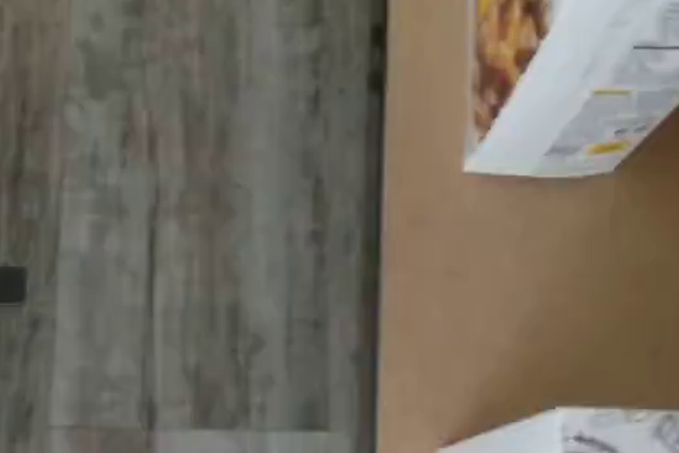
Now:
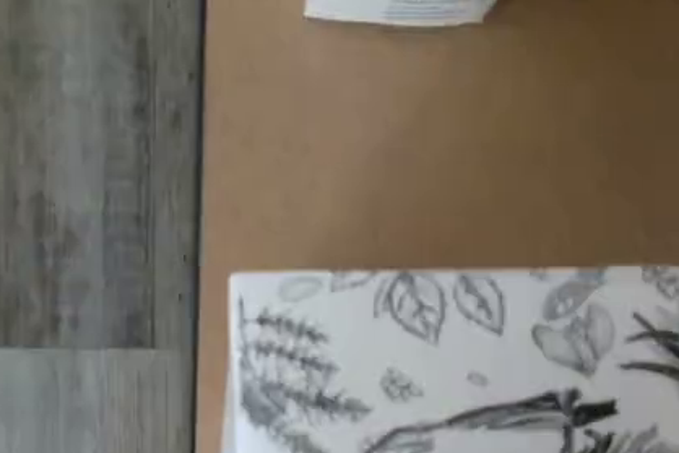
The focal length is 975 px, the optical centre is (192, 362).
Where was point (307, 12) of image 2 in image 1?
[466, 168]
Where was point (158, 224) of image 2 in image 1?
[331, 330]
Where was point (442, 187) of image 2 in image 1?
[580, 305]
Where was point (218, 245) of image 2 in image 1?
[393, 352]
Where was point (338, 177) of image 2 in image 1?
[492, 298]
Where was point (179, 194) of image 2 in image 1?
[349, 304]
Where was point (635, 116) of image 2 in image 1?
out of view
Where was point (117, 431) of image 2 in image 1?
out of view
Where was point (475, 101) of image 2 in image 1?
[606, 236]
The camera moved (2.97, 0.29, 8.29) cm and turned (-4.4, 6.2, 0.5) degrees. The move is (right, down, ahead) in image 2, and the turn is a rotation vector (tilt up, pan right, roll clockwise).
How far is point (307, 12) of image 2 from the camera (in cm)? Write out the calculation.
Match in image 1: (466, 168)
Lens distortion: small
With the camera's turn undone = (466, 168) rotated by (4.4, -6.2, -0.5) degrees = (357, 93)
Disparity in y = 93 - 12 = 81 px
Pixels from centre = 93 - 362 = -269 px
Depth = (focal length * move down - pixels from centre * move ahead) / disparity = (975 * 0.29 - (-269) * 8.29) / 81 = (282.75 - (-2230.01)) / 81 = 2512.76 / 81 = 31.0 cm
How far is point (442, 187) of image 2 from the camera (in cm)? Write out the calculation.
Match in image 1: (580, 305)
Lens distortion: small
With the camera's turn undone = (580, 305) rotated by (4.4, -6.2, -0.5) degrees = (464, 230)
Disparity in y = 230 - 187 = 43 px
Pixels from centre = 230 - 362 = -132 px
Depth = (focal length * move down - pixels from centre * move ahead) / disparity = (975 * 0.29 - (-132) * 8.29) / 43 = (282.75 - (-1094.28)) / 43 = 1377.03 / 43 = 32.0 cm
